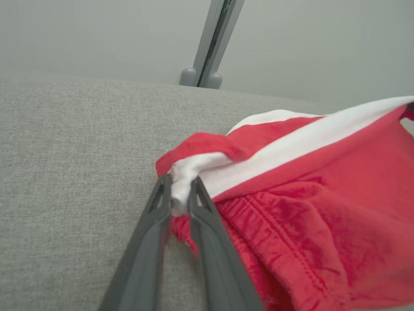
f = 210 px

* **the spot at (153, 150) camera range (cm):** 17.0
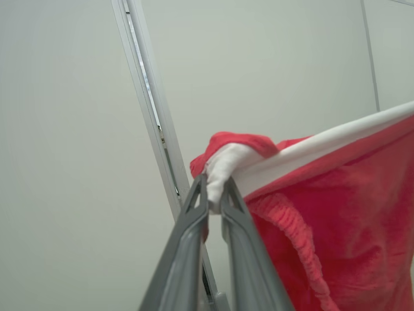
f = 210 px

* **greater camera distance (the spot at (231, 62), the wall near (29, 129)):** spot at (231, 62)
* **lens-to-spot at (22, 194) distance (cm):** 49.4
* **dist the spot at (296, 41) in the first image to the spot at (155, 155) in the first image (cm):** 58.4
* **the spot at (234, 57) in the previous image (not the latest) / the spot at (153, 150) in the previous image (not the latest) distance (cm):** 49.7
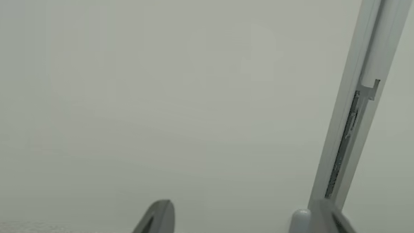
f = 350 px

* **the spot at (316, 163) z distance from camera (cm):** 62.9
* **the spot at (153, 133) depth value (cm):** 63.0
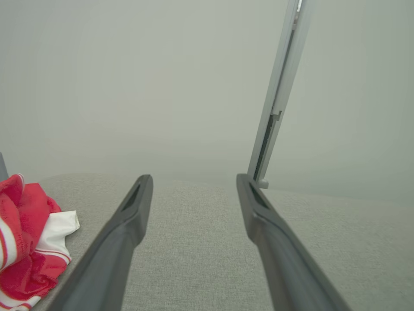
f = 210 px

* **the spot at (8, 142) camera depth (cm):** 75.2
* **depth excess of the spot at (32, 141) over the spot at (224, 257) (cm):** 47.0
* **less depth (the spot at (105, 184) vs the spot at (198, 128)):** spot at (105, 184)
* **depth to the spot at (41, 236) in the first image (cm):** 10.1
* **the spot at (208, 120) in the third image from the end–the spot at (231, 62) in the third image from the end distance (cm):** 21.7
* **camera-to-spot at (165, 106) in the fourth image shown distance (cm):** 72.9
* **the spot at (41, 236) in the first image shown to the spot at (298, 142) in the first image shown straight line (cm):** 18.5
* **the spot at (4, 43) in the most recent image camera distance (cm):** 62.6
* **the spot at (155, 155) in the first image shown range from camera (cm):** 16.7
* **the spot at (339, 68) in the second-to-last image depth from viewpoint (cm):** 58.1
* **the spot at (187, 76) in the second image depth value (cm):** 65.3
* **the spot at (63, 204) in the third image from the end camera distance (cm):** 52.8
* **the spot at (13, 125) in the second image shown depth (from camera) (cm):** 48.7
